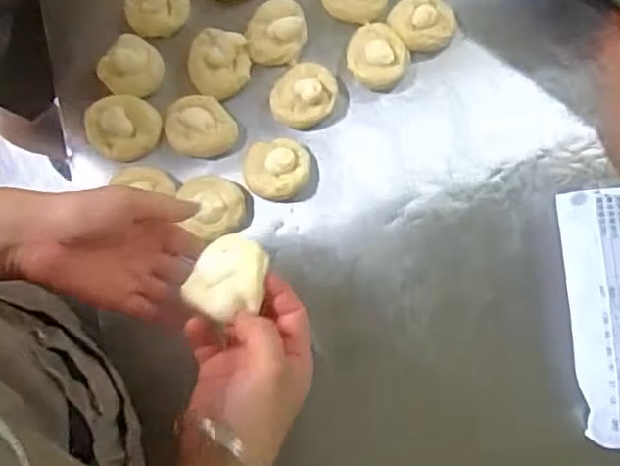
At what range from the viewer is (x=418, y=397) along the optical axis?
55.5 cm

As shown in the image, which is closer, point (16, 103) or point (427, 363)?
point (427, 363)

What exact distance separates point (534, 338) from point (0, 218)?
427mm

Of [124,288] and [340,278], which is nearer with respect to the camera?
[124,288]

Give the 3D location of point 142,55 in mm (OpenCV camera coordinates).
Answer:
(-155, -164, 564)

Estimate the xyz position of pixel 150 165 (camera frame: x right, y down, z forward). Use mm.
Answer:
(-144, -62, 564)

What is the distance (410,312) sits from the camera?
55.2cm

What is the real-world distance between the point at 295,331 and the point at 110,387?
142 mm

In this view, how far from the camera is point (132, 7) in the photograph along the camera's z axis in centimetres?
57.9

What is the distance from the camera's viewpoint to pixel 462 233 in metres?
0.559

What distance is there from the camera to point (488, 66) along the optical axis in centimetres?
60.5

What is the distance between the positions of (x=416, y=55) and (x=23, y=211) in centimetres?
38.1

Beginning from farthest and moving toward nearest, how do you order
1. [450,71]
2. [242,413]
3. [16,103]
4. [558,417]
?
[16,103] > [450,71] > [558,417] > [242,413]

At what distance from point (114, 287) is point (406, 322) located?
0.251m

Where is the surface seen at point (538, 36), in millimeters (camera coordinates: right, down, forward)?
(245, -209, 632)

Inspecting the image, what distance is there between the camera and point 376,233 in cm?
56.4

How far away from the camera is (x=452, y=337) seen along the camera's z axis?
55.2 centimetres

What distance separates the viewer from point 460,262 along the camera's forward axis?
553 millimetres

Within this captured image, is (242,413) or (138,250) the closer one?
(242,413)

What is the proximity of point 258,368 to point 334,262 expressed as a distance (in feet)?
0.657

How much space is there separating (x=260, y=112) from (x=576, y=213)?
11.77 inches

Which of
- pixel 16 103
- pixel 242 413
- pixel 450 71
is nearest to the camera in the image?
pixel 242 413

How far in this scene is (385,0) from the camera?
1.914 ft
